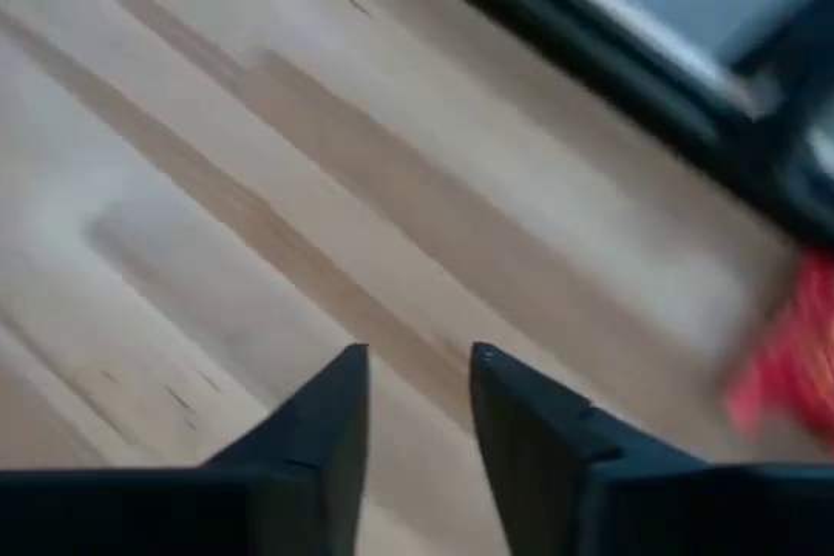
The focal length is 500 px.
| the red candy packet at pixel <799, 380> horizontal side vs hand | right |
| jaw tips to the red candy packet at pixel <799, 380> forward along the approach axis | 61mm |
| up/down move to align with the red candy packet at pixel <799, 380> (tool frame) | down 43mm |
